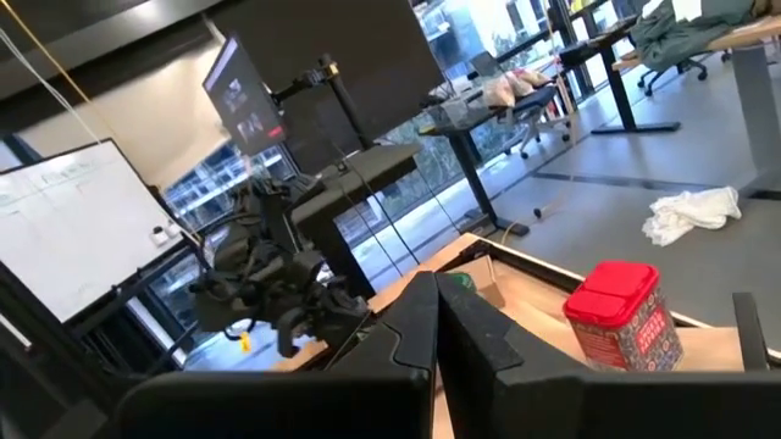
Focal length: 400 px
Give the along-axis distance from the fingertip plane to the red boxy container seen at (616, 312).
14 cm

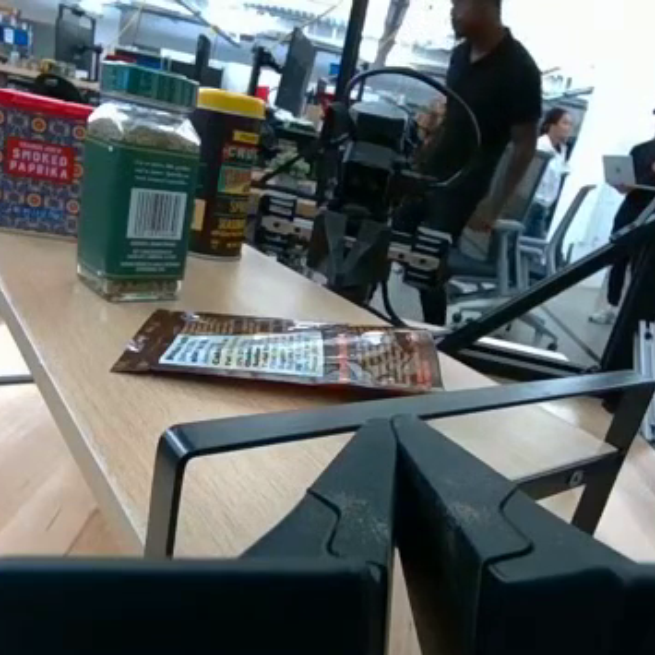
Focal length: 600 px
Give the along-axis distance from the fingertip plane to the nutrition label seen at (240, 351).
12 cm

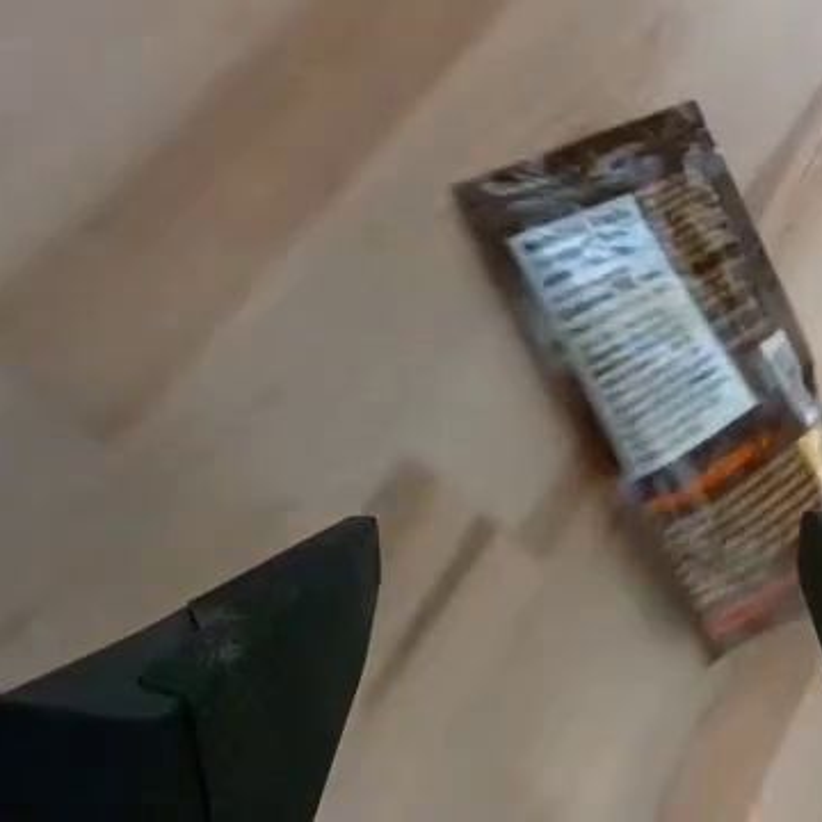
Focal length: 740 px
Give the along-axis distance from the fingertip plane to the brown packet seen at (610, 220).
9 cm

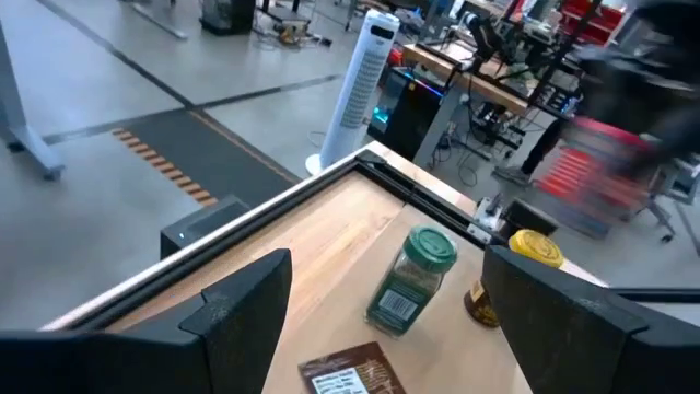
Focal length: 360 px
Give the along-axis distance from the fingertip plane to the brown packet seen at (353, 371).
13 cm

